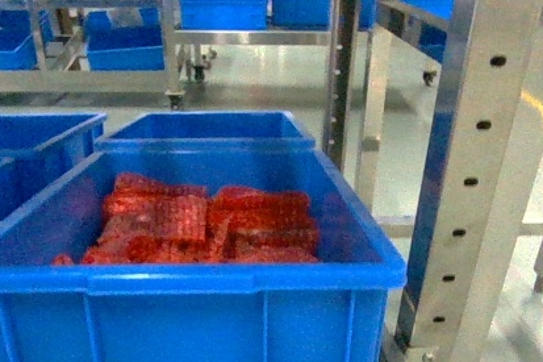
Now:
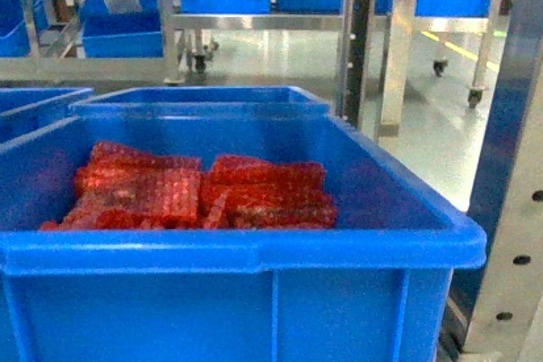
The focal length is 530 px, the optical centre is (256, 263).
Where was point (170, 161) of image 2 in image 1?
[181, 189]
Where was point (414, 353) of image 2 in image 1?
[361, 346]
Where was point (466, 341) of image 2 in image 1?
[411, 338]
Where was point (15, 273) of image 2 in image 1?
[94, 293]
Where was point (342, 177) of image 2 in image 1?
[322, 206]
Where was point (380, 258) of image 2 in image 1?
[334, 283]
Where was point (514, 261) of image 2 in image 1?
[443, 278]
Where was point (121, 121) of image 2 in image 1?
[139, 155]
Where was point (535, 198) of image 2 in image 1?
[456, 234]
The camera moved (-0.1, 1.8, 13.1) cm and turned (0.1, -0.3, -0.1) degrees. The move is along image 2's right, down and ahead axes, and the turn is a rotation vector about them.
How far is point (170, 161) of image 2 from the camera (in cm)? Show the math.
Same point in image 1: (181, 189)
Lens distortion: small
With the camera's turn undone = (181, 189) rotated by (-0.1, 0.3, 0.1) degrees = (184, 190)
Shift in y = 190 − 161 = 29 px
Pixels from centre = 190 − 263 = -73 px
Depth = (focal length × move down − pixels from centre × move ahead) / shift = (530 × 1.8 − (-73) × 13.1) / 29 = (954 − (-956.3)) / 29 = 1910.3 / 29 = 65.9 cm
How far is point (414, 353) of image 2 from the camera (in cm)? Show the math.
Same point in image 1: (361, 346)
Lens distortion: small
With the camera's turn undone = (361, 346) rotated by (-0.1, 0.3, 0.1) degrees = (364, 347)
Shift in x = 364 − 414 = -50 px
Pixels from centre = 364 − 256 = 108 px
Depth = (focal length × move right − pixels from centre × move ahead) / shift = (530 × (-0.1) − 108 × 13.1) / (-50) = (-53 − 1414.8) / (-50) = -1467.8 / (-50) = 29.4 cm
